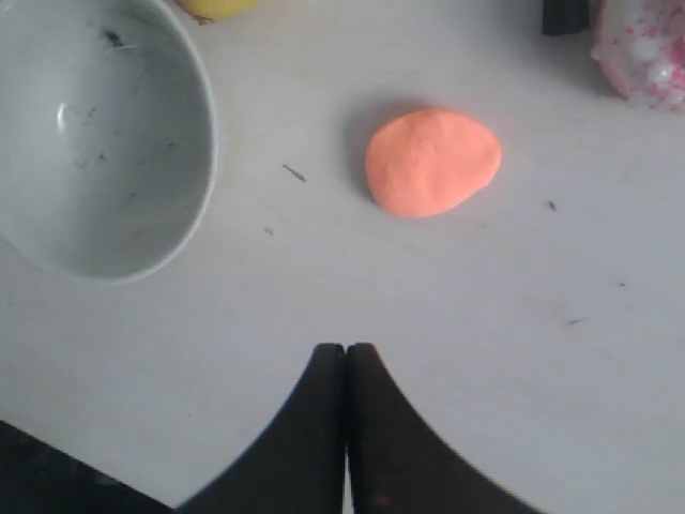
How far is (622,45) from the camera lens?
0.577 feet

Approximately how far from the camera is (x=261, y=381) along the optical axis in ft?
0.94

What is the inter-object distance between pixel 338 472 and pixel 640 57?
0.16 m

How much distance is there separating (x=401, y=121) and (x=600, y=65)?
0.253 feet

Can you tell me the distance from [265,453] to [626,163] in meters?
0.20

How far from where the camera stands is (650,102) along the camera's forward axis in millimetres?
186

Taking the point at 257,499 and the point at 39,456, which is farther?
the point at 39,456

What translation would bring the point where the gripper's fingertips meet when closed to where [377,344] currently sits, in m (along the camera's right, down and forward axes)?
(0.016, 0.020, 0.141)

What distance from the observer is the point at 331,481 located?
2.67 inches

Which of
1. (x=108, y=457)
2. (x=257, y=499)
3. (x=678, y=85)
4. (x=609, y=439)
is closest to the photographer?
(x=257, y=499)

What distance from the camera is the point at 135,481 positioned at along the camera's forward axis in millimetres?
328

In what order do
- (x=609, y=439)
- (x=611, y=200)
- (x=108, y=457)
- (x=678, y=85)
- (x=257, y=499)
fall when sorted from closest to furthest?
(x=257, y=499)
(x=678, y=85)
(x=611, y=200)
(x=609, y=439)
(x=108, y=457)

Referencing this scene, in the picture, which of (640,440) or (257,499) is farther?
(640,440)

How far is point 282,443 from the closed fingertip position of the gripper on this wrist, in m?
0.04

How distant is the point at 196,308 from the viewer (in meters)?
0.29

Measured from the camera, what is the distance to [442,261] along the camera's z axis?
0.24 metres

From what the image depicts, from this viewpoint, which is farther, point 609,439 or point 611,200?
point 609,439

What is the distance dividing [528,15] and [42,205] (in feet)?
0.79

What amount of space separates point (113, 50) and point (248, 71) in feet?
0.22

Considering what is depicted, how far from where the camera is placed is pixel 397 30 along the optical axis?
228mm

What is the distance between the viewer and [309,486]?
0.07 metres

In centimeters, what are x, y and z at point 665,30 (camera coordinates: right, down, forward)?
(10.2, -6.5, 16.7)

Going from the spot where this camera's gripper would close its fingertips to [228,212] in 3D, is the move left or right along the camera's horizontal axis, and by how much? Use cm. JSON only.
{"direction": "left", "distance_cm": 5.9}

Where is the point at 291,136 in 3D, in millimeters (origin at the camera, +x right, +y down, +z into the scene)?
(-23, -48, 251)

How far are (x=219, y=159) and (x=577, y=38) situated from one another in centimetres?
16.7

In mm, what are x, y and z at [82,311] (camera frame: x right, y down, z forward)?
(-150, 43, 309)

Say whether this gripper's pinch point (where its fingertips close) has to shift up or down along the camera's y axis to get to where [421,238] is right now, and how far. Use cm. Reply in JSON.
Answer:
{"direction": "up", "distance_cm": 3.3}
